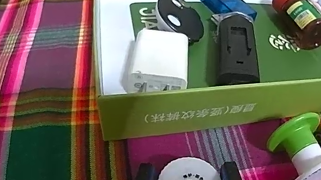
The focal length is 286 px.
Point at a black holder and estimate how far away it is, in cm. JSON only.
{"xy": [236, 52], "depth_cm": 17.5}
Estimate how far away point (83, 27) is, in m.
0.20
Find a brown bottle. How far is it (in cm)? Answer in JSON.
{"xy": [302, 19], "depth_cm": 20.9}
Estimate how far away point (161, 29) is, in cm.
18.7
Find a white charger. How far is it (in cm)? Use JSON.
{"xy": [158, 61], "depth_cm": 15.9}
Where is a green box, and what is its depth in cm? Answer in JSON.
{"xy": [232, 107], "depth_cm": 14.7}
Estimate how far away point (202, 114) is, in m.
0.15
